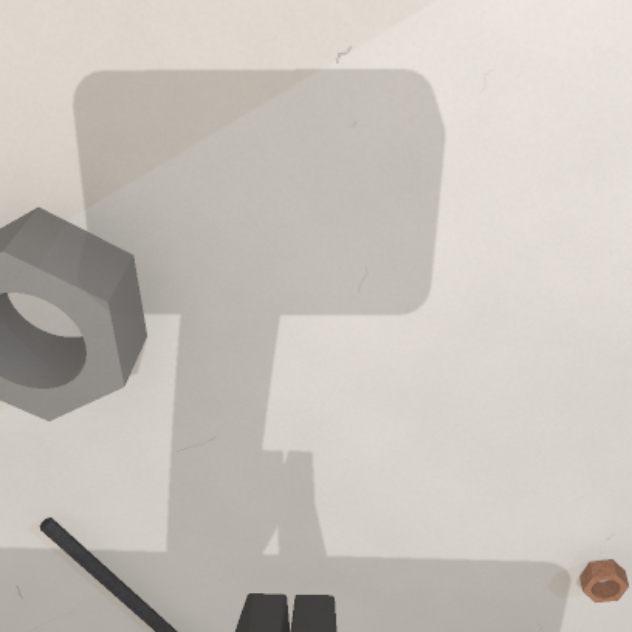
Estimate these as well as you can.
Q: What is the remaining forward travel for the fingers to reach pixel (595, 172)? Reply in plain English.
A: The forward offset of pixel (595, 172) from the gripper's fingertips along the gripper's axis is 74 mm.
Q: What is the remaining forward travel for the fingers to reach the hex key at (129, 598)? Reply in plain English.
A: The forward offset of the hex key at (129, 598) from the gripper's fingertips along the gripper's axis is 74 mm.
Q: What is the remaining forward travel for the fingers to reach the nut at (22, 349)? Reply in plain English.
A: The forward offset of the nut at (22, 349) from the gripper's fingertips along the gripper's axis is 68 mm.
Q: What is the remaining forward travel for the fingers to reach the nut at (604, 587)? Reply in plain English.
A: The forward offset of the nut at (604, 587) from the gripper's fingertips along the gripper's axis is 73 mm.
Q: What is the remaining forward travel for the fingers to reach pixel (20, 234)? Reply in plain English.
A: The forward offset of pixel (20, 234) from the gripper's fingertips along the gripper's axis is 64 mm.
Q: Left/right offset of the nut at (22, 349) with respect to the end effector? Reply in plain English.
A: To line the gripper up with the nut at (22, 349), it needs to move 60 mm to the left.
